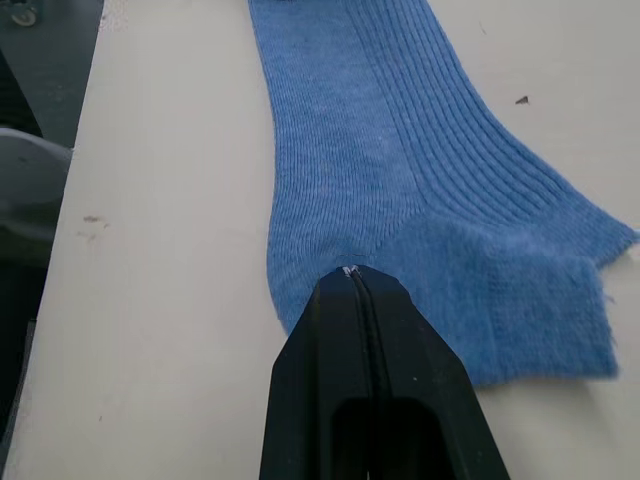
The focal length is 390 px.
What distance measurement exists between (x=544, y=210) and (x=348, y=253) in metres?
0.056

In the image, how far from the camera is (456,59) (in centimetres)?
14.0

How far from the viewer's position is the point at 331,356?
62 millimetres

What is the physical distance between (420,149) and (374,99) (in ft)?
0.090

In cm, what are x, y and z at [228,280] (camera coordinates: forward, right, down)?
(11.0, -2.6, 1.2)

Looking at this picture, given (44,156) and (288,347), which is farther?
(44,156)

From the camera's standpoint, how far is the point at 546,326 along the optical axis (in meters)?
0.084

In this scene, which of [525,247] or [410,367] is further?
[525,247]

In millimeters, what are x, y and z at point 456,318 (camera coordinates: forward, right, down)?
(92, 32, 19)

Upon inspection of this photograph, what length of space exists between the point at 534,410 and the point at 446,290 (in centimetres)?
3.2

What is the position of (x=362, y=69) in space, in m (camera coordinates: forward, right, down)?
(0.146, 0.016, -0.062)

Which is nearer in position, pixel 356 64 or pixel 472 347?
pixel 472 347

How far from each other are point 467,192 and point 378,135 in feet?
0.114

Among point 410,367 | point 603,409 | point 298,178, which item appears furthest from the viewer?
point 298,178

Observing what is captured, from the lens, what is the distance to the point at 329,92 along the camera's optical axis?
0.140 meters

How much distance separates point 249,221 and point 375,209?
37 mm

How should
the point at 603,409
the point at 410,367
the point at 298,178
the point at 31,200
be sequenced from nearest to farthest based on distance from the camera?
the point at 410,367, the point at 603,409, the point at 298,178, the point at 31,200

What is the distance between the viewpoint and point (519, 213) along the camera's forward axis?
10.8cm

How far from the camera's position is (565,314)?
0.083m

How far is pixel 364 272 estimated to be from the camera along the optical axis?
86mm

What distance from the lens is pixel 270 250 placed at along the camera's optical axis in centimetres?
11.0

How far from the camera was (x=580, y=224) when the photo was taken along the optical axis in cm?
10.3

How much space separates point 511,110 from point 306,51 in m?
0.078
